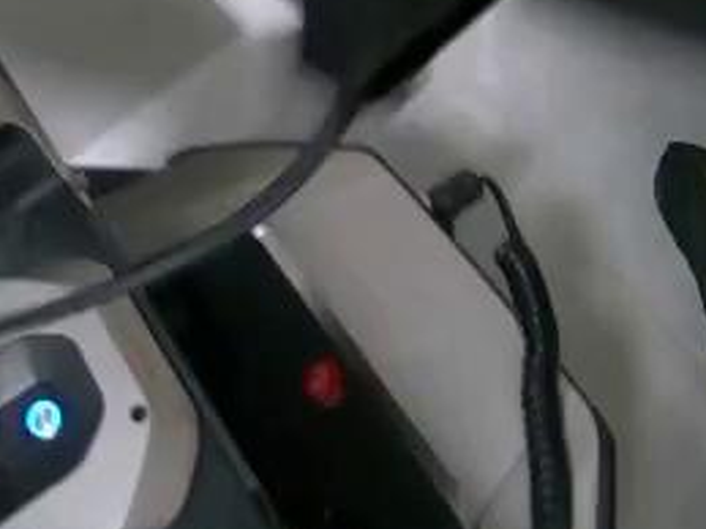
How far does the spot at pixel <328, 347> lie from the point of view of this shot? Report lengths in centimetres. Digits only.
73.1
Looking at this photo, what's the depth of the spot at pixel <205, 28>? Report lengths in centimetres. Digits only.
92.1
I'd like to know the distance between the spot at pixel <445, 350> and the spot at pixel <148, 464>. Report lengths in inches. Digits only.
11.4
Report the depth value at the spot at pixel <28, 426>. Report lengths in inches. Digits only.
21.3
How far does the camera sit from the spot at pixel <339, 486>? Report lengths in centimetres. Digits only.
70.1
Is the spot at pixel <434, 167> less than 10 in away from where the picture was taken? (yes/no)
no
